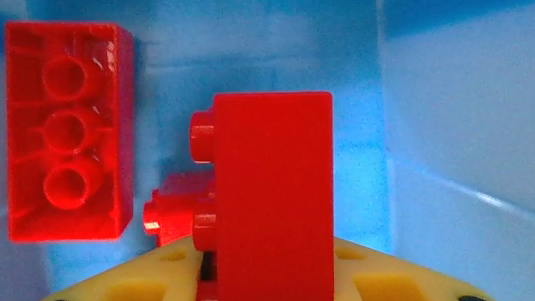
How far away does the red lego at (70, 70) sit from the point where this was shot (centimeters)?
Estimated at 11.9 centimeters.

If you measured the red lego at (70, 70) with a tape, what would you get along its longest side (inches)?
It comes to about 2.5 inches.

